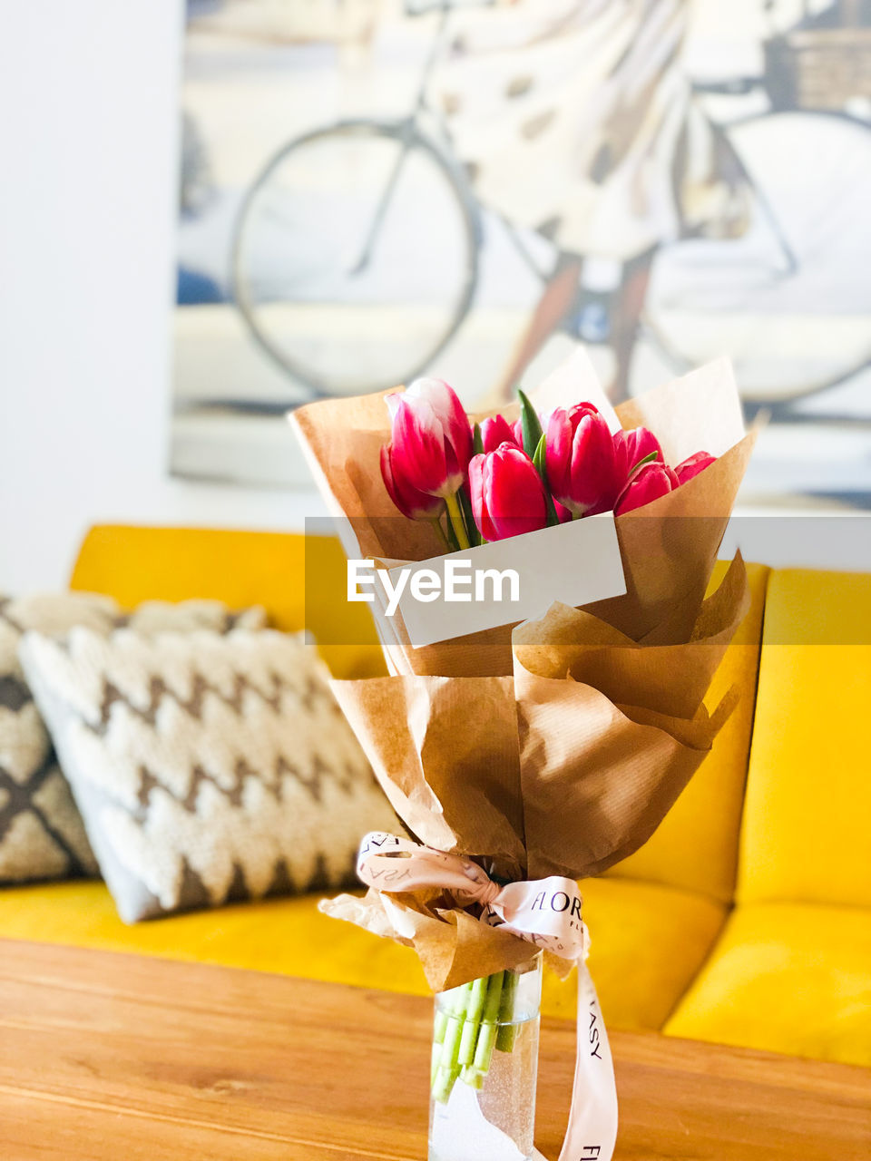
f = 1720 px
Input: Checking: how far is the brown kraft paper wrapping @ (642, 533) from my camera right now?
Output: 40.7 inches.
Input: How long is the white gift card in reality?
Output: 5.6 inches.
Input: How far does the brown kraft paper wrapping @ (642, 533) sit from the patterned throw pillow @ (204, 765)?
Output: 41.7 inches.
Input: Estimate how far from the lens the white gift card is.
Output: 41.3 inches.
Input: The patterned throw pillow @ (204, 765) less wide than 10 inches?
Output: No.
